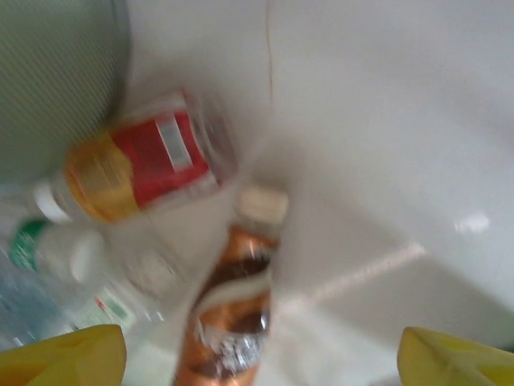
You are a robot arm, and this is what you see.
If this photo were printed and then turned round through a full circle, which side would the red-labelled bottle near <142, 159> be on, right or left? left
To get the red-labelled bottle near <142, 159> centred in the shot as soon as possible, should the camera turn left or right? left
